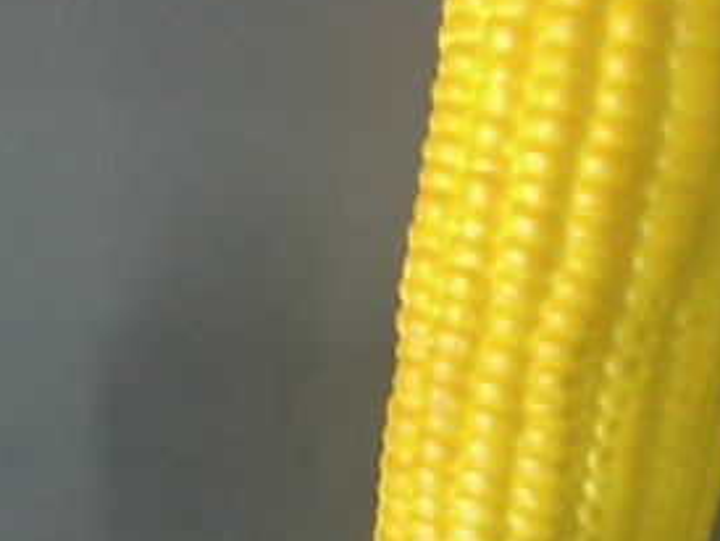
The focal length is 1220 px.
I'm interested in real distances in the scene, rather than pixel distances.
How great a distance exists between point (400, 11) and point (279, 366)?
0.190ft

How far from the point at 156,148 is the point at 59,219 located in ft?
0.060

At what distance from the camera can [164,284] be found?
0.189 meters

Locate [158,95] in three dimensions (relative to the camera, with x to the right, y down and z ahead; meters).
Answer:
(-0.030, -0.026, 0.184)

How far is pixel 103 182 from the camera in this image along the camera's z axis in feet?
0.609

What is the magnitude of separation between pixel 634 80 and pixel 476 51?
2.1cm

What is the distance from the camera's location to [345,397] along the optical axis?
195mm

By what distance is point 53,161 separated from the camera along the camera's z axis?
0.606ft

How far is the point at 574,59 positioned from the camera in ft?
0.462

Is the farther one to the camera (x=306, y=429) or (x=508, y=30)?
(x=306, y=429)

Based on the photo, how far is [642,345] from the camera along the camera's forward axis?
0.477ft

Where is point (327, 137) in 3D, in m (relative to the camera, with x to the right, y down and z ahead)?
(-0.005, -0.020, 0.186)

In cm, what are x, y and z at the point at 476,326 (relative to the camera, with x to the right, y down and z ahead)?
(1.5, 0.7, 15.1)

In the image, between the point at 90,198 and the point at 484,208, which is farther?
the point at 90,198

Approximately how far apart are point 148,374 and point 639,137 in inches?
3.51

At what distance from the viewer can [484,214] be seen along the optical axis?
149 millimetres

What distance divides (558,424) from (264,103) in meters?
0.069

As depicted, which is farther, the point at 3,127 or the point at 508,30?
the point at 3,127

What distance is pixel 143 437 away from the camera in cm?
19.4

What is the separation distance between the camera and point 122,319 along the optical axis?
19.0 centimetres

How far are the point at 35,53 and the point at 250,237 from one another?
0.041 meters
